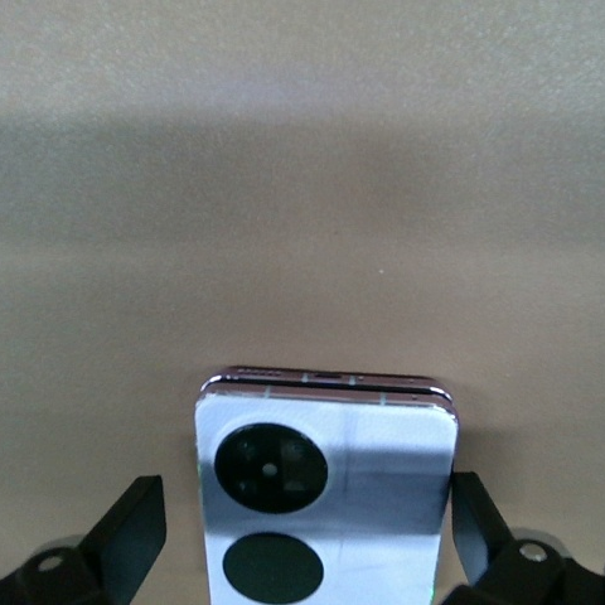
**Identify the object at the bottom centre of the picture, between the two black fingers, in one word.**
Phone

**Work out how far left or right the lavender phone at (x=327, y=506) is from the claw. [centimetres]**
0.7 to the right

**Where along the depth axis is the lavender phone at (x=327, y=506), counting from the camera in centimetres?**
14.3

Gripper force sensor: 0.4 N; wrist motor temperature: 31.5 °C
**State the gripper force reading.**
0.4 N

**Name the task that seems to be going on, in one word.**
Grasping

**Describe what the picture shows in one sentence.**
A pale folding phone with two dark round panels on its cover lies on a tan surface between the two black fingers of a gripper.

